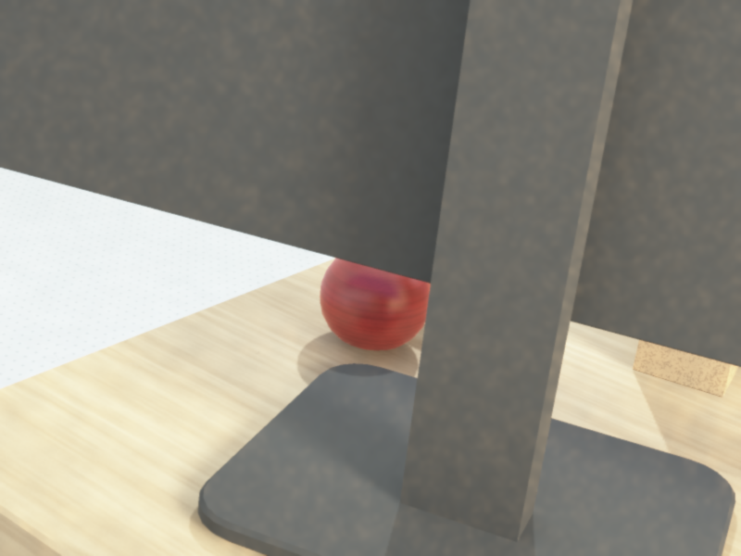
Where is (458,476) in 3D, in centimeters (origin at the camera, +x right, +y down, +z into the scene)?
(3.8, 8.6, 51.5)

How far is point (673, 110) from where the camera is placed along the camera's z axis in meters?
0.45

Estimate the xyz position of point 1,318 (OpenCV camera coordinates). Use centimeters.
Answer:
(-61.3, 6.7, 197.6)

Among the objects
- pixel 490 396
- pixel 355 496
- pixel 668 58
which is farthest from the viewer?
pixel 355 496

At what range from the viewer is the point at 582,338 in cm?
73.1

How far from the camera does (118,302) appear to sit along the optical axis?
207.6 cm

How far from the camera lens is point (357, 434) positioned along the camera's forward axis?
1.908 feet

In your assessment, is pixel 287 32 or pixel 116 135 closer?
pixel 287 32

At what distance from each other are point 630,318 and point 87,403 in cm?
27.7

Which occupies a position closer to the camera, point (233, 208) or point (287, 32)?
point (287, 32)

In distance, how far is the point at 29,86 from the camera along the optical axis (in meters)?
0.57

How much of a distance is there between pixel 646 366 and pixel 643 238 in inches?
9.29

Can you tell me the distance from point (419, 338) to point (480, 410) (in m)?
0.21

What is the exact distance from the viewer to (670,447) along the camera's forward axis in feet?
2.04

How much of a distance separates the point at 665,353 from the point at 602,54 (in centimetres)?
29.8

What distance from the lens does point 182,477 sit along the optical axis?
54.9cm

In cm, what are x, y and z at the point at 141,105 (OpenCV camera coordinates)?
(-10.5, -7.9, 54.7)

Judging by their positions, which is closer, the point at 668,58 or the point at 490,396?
the point at 668,58

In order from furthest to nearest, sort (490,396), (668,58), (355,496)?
(355,496)
(490,396)
(668,58)

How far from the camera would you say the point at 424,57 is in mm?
485

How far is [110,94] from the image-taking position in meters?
0.55

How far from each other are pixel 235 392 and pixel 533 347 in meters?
0.20

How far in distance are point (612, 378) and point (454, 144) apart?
271mm
